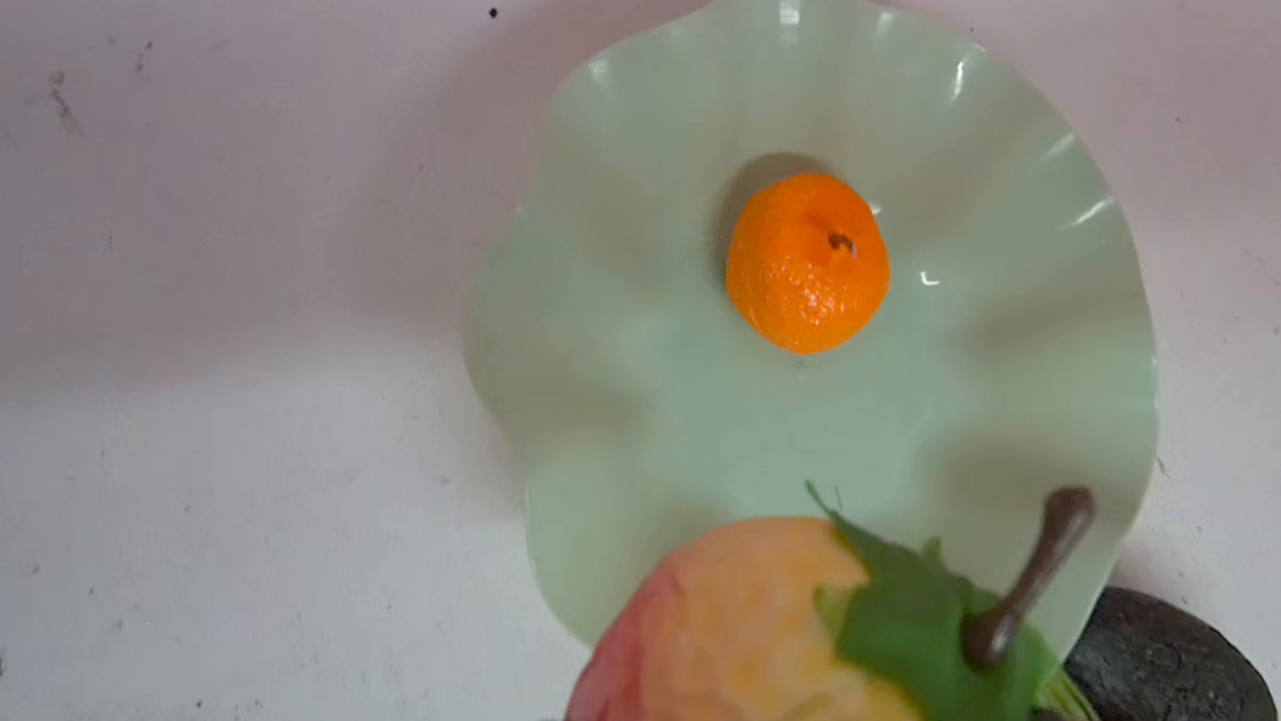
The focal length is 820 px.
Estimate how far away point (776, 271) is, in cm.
27.9
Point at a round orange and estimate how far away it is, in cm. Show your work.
Position in the image: (804, 253)
Edge pixels: (774, 184), (835, 345)
Apparent span = √((835 − 774)² + (345 − 184)²) = 172 px
Actual span ≈ 5.7 cm
Distance from the camera = focal length × actual span ÷ apparent span = 820 × 5.7 ÷ 172 = 27.2 cm
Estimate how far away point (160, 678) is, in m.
0.24
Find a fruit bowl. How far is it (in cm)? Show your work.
Position in the image: (674, 427)
Edge pixels: (468, 309), (1151, 324)
Apparent span = √((1151 − 468)² + (324 − 309)²) = 683 px
Actual span ≈ 22.6 cm
Distance from the camera = focal length × actual span ÷ apparent span = 820 × 22.6 ÷ 683 = 27.1 cm
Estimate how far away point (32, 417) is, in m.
0.25
